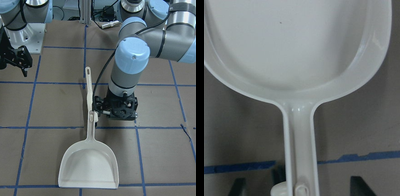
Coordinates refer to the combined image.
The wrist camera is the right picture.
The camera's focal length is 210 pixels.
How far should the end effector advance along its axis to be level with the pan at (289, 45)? 12.2 centimeters
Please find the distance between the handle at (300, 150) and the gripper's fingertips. 4.8 centimeters
